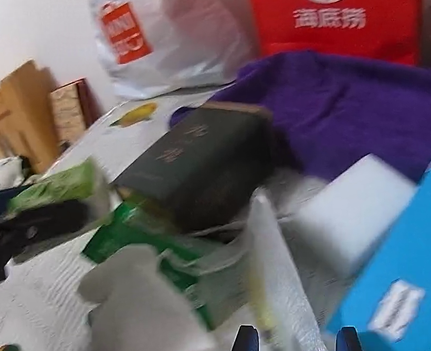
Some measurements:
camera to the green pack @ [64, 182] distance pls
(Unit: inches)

7.3

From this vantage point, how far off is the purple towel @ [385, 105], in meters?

0.333

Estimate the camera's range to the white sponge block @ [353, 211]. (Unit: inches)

7.4

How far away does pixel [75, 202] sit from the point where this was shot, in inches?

6.7

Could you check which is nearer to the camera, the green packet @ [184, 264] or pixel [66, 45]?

green packet @ [184, 264]

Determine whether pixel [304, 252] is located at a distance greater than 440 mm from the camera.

nope

